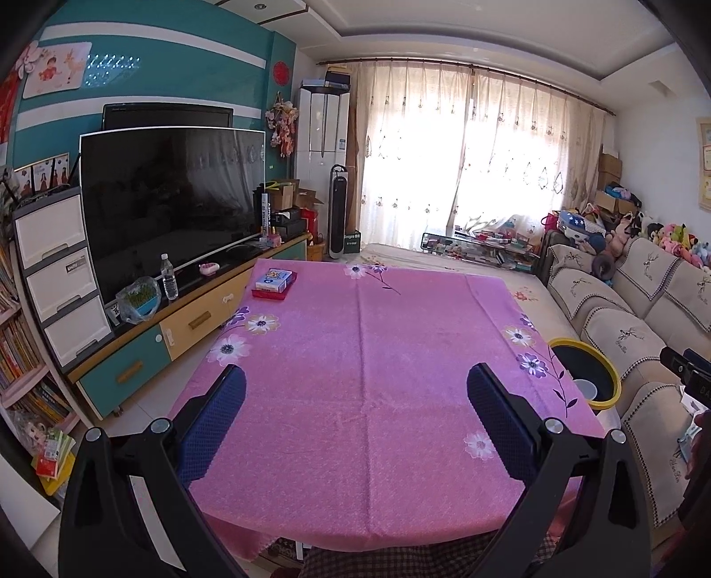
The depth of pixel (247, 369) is 332 millimetres.
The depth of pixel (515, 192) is 2408 millimetres.
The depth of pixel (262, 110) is 1920 millimetres.
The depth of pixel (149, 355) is 970 millimetres.
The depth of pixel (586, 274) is 1534 millimetres.
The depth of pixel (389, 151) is 2643 millimetres.
